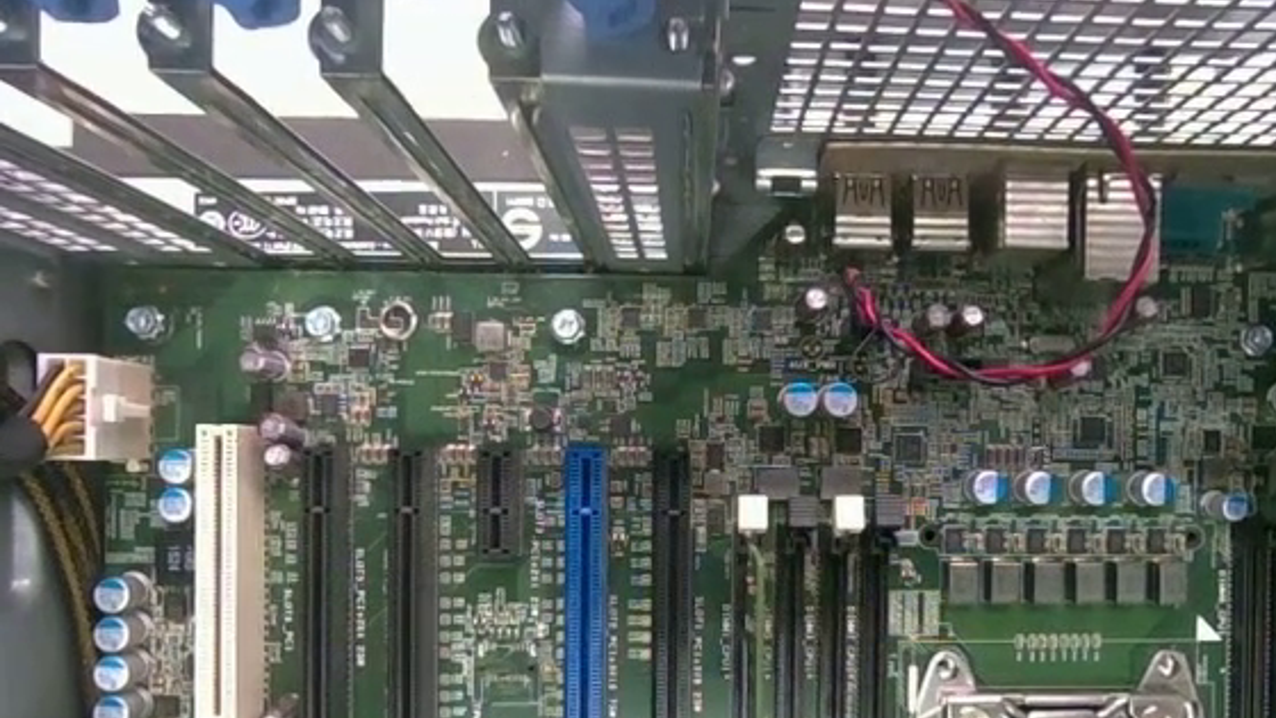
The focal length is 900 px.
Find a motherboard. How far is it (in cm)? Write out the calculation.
Pixel: (579, 545)
Edge pixels: (109, 625), (1231, 569)
Size in the image = sqrt((1231 - 109)**2 + (625 - 569)**2) = 1123 px
True size ~ 27.5 cm
Depth = focal length * true size / size in the image = 900 * 27.5 / 1123 = 22.0 cm
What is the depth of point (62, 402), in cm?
18.8
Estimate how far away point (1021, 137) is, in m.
0.19
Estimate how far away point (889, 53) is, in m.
0.15
